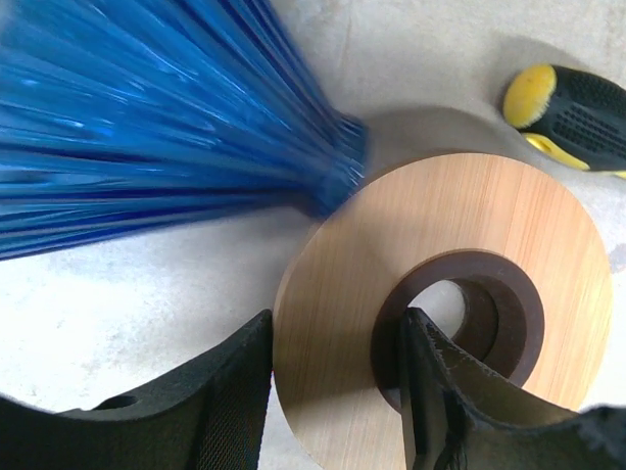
Input: The point at (x=394, y=276) — depth? [centimetres] Answer in a sentence.
Output: Looking through the camera, the point at (x=394, y=276) is about 13.0 cm away.
Input: Report the point-to-point distance between the point at (x=516, y=349) and the point at (x=199, y=246). [centimetres] Answer in a sentence.
Output: From the point at (x=516, y=349) to the point at (x=199, y=246) it is 11.1 cm.
Input: Tell me how far into the scene the point at (x=440, y=237) sits, measured from the camera. [centimetres] Answer in a sentence.
Output: Seen from the camera, the point at (x=440, y=237) lies at a depth of 12.9 cm.
Input: Which of the point at (x=199, y=246) and the point at (x=485, y=396) is the camera farther from? Answer in a sentence.
Output: From the camera's viewpoint, the farther of the point at (x=199, y=246) and the point at (x=485, y=396) is the point at (x=199, y=246).
Input: So how far away from us is the point at (x=516, y=349) in this picture? [centimetres] Answer in a sentence.
Output: Relative to the camera, the point at (x=516, y=349) sits at a depth of 14.2 cm.
Input: How far apart are the point at (x=440, y=237) and the point at (x=394, y=276) in real space, point to point? [centimetres] Answer in a sentence.
Output: The Euclidean distance from the point at (x=440, y=237) to the point at (x=394, y=276) measures 1.8 cm.
Input: From where this photo was taken, how far away is the point at (x=121, y=251)? [centimetres] Answer in a sentence.
Output: Measured from the camera, the point at (x=121, y=251) is 14.2 cm away.
Input: How much is the distance from the point at (x=485, y=396) to the point at (x=556, y=120)? [centimetres] Answer in a sentence.
Output: The segment joining the point at (x=485, y=396) and the point at (x=556, y=120) has a length of 9.6 cm.
